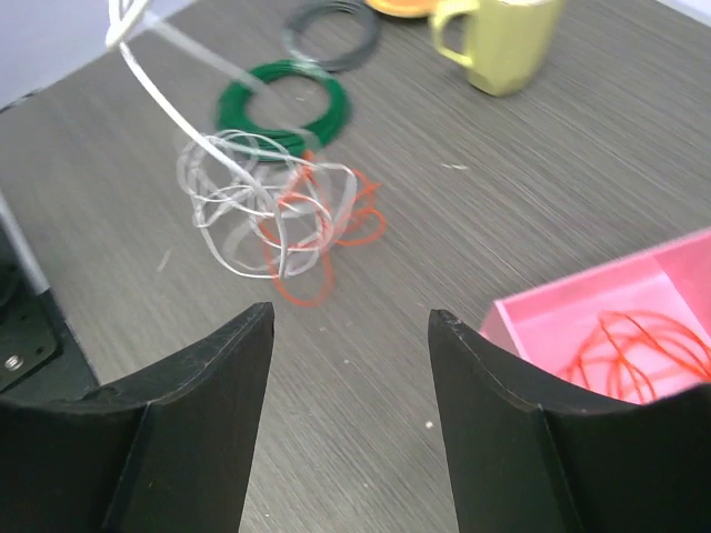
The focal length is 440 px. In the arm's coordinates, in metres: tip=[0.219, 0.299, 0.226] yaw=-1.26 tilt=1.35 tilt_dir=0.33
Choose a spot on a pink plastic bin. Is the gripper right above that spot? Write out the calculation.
Pink plastic bin: pixel (541, 324)
Going straight down, the gripper lands at: (380, 413)
Gap right in the picture ≈ 0.130 m
Gap up in the picture ≈ 0.064 m
Picture right, in the arm's axes = (cos(yaw), sin(yaw)) = (cos(-1.26), sin(-1.26)) = (0.306, -0.952)
Picture up, in the arm's axes = (-sin(yaw), cos(yaw)) = (0.952, 0.306)
Move = gap right × picture right + gap up × picture up = 0.130 × (0.306, -0.952) + 0.064 × (0.952, 0.306) = (0.101, -0.104) m
Goal = tip + move = (0.219, 0.299) + (0.101, -0.104) = (0.320, 0.195) m
Distance to move = √(0.101² + (-0.104)²) = 0.145 m
Lined up (within 0.02 m)? 0.145 ≥ 0.02, so no
